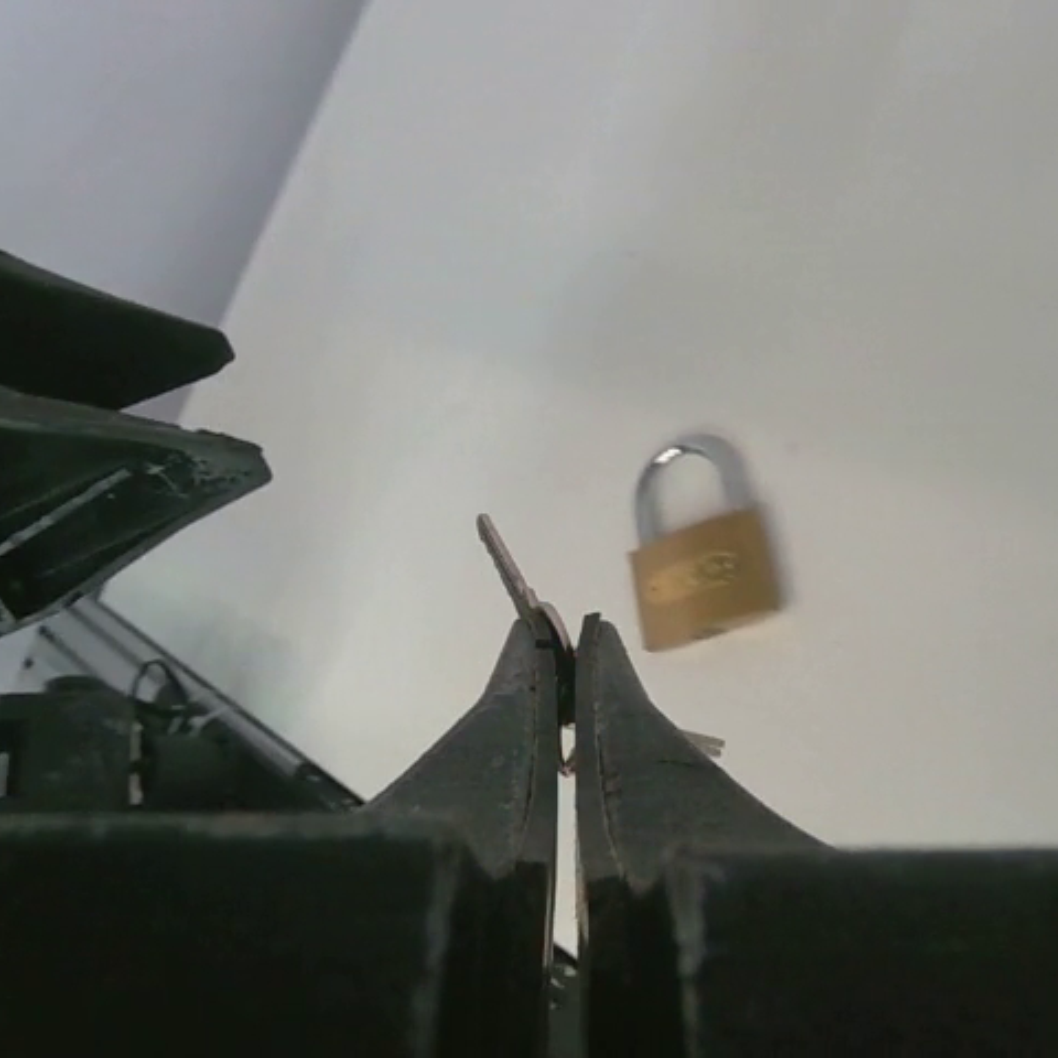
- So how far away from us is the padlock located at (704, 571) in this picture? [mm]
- Approx. 438 millimeters
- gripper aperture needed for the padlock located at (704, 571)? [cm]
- Approx. 6.2 centimeters
